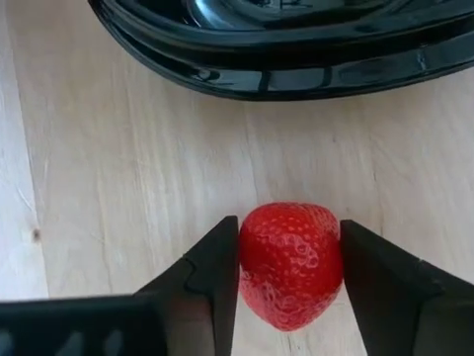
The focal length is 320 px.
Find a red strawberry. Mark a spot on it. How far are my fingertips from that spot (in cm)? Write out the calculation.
Where the fingertips would meet: at (297, 237), depth ≈ 11.0 cm
Red strawberry: at (290, 261), depth ≈ 8.8 cm
Forward = object depth − fingertip depth = 8.8 − 11.0 = -2.2 cm
Right of the fingertips ≈ -0.4 cm
Down from the fingertips ≈ 0.3 cm
Distance = √(forward² + right² + down²) = √((-2.2)² + (-0.4)² + 0.3²) = 2.3 cm
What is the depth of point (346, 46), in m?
0.075
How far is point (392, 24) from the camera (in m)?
0.073
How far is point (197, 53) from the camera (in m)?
0.077
